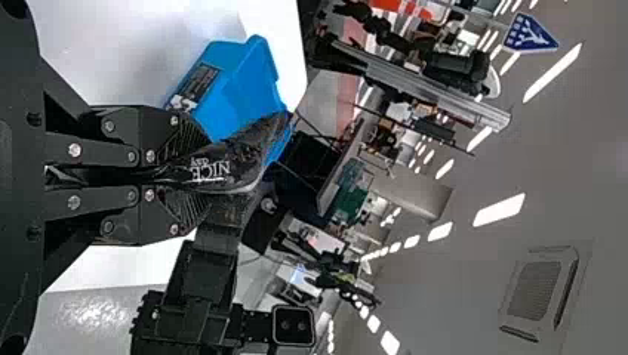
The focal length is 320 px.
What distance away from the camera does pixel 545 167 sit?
12.121ft

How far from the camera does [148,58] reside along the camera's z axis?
0.37m

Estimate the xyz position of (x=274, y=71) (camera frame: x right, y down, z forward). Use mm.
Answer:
(-62, -165, 503)

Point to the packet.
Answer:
(248, 154)

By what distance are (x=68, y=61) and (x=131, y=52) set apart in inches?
2.61

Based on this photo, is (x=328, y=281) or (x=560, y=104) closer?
(x=328, y=281)

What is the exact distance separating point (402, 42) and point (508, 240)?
9.622ft

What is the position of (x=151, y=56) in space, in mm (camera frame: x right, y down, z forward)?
(-190, -140, 371)

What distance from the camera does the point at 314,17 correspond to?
1.75 m

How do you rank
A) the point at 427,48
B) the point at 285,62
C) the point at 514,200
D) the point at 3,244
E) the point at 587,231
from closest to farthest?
the point at 3,244 < the point at 285,62 < the point at 427,48 < the point at 587,231 < the point at 514,200

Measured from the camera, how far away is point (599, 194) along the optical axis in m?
2.65

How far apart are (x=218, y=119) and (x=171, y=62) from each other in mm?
186

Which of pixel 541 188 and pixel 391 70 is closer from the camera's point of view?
pixel 391 70

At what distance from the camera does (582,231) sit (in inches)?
101.89

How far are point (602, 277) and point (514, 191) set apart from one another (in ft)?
6.78

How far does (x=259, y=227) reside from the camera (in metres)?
3.27

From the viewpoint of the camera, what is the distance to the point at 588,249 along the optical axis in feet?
8.00

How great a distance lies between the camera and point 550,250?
9.179 ft
